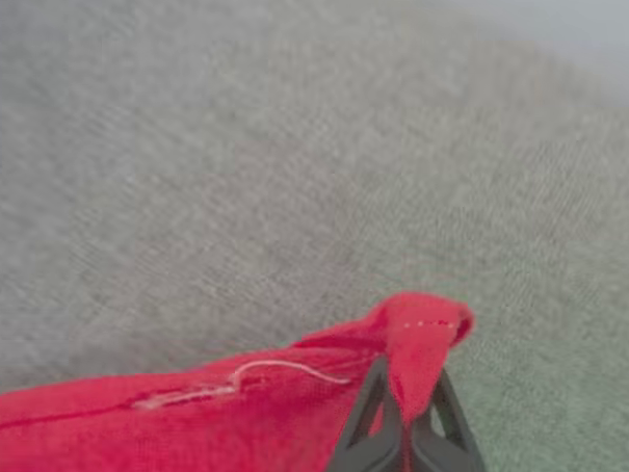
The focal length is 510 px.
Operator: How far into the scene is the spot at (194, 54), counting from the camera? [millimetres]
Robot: 169 millimetres
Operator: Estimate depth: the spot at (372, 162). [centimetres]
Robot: 15.2 centimetres
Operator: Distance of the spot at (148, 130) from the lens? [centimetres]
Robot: 16.0 centimetres
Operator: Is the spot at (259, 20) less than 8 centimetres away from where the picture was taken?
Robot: no
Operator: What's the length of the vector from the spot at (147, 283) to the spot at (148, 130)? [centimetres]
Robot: 4.6 centimetres
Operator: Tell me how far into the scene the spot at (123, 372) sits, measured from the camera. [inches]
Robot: 5.3 inches
